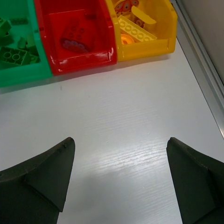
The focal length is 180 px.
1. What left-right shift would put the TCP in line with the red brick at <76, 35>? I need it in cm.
It's 8.3 centimeters left.
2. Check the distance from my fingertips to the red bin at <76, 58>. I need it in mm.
The red bin at <76, 58> is 227 millimeters away.
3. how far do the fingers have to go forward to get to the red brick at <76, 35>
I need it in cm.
Approx. 25.6 centimeters.
